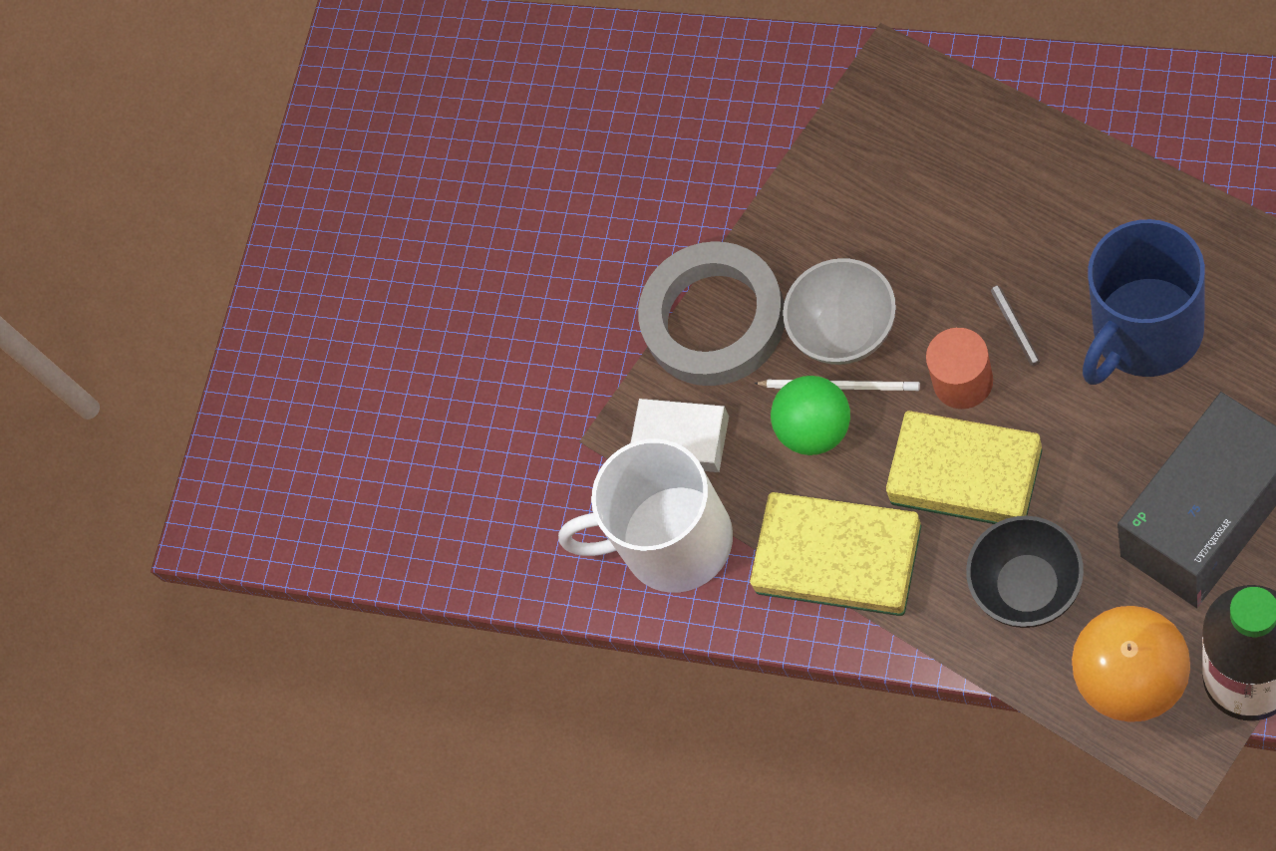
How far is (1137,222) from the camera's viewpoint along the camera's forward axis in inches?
66.27

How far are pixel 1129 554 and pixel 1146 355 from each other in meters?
0.149

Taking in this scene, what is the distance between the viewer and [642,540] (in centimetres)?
178.0

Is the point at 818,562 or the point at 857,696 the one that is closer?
the point at 818,562

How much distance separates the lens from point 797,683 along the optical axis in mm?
2615

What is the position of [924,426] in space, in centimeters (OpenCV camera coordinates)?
(21.4, 0.1, 173.5)

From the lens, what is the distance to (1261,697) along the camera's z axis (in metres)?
1.576

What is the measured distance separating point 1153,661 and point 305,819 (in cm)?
134.9

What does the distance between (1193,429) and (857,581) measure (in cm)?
26.5

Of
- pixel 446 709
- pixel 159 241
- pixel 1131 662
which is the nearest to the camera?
pixel 1131 662

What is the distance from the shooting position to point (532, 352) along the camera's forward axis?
1.866m

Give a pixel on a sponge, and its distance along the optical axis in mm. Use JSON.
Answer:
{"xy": [963, 468], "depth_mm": 1716}

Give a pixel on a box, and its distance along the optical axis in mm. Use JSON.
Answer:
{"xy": [685, 427], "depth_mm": 1787}

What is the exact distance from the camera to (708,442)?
70.01 inches

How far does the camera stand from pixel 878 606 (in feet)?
5.592

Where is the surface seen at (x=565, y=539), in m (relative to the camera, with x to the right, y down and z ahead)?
(-0.053, 0.084, 1.721)

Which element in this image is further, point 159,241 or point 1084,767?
point 159,241

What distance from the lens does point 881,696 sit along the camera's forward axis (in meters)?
2.588

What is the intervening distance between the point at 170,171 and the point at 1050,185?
1559 millimetres
